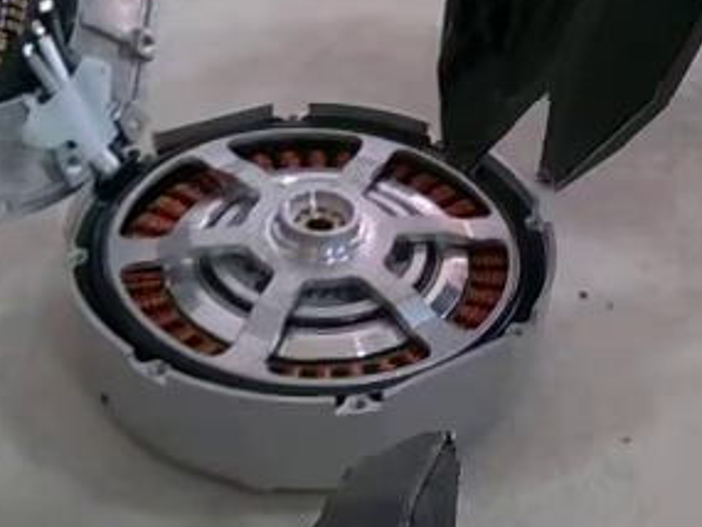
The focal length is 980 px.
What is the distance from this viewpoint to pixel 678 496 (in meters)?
0.174

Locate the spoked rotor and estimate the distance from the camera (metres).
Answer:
(311, 242), 0.184 metres

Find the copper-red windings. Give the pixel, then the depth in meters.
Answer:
(158,291), 0.185 meters

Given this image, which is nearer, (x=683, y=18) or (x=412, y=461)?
(x=412, y=461)

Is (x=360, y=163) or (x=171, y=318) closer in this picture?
(x=171, y=318)

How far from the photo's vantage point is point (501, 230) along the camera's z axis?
0.195 m

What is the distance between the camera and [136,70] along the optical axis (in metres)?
0.212

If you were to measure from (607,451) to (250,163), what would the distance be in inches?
3.67

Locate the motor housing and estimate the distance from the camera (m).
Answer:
(306, 291), 0.181 m

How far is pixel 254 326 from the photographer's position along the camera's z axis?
0.173m

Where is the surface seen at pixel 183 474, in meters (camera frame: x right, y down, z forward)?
(-0.030, 0.038, 0.180)

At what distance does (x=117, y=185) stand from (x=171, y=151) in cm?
1.5

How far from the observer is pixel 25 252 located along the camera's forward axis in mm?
227

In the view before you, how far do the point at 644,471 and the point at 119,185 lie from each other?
0.380 feet

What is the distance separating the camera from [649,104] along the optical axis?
0.188 metres

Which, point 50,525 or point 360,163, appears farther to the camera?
point 360,163

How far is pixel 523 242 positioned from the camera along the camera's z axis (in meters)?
0.193

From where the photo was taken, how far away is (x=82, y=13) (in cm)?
20.3

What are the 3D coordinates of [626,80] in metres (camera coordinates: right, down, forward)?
(0.053, -0.036, 0.187)

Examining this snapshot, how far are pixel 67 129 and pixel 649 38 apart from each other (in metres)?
0.110
